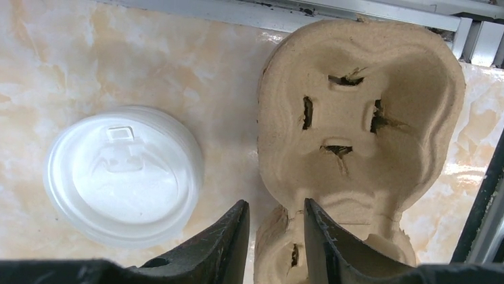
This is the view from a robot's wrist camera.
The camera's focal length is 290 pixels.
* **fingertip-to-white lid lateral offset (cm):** 10 left
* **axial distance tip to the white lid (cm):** 4
